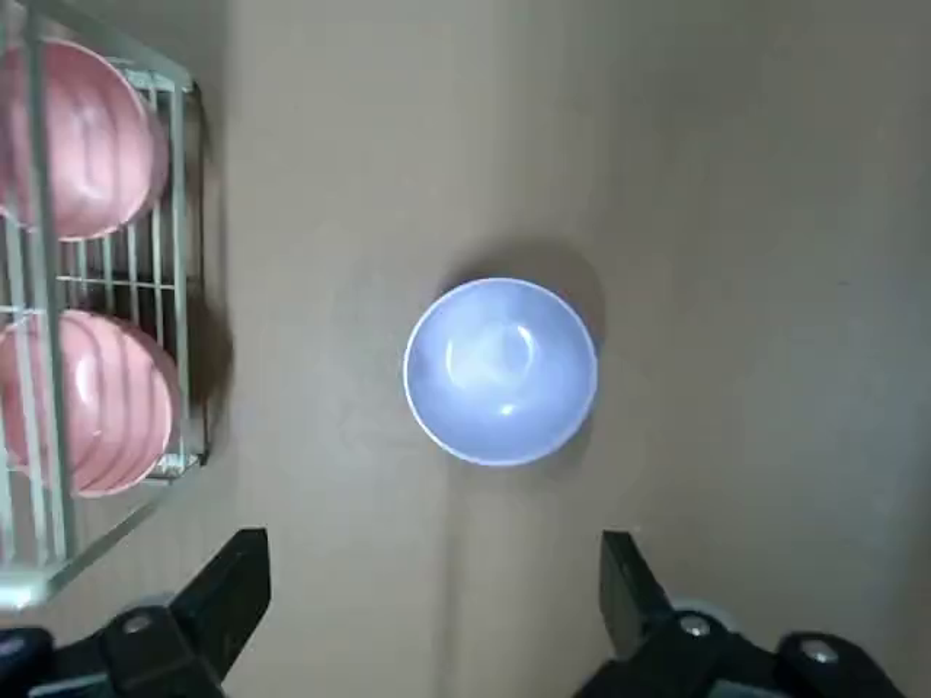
Q: Relative to the gripper's current aim, how far over and up or down is the purple bowl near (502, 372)? I need it in meters. Leave out the unit. Use signs: + is right and down.
A: 0.030, -0.003
Q: Along the line the hand is pointing, how far ahead of the fingertips does the purple bowl lie? I need it in meters. Leave out the unit.
A: 0.284
